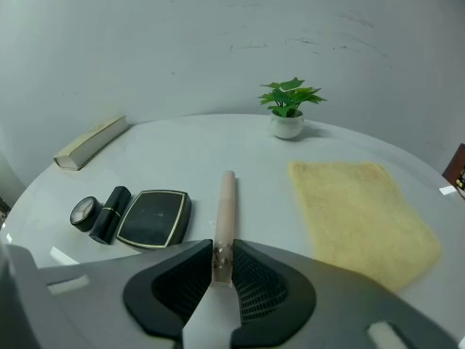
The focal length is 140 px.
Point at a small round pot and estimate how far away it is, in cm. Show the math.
Location: (286, 128)
Endpoints: (270, 125), (303, 125)
Size in pixels = 303 - 270 = 33 px
Actual size ≈ 5.4 cm
Distance = focal length * actual size / size in pixels = 140 * 5.4 / 33 = 22.9 cm
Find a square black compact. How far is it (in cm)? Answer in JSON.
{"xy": [155, 223], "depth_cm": 12.2}
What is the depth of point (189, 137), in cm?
29.3
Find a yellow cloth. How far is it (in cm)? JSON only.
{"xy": [353, 208], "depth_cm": 11.7}
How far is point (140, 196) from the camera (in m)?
0.150
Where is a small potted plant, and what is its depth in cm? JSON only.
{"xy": [286, 96], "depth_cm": 19.5}
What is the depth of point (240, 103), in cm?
37.0
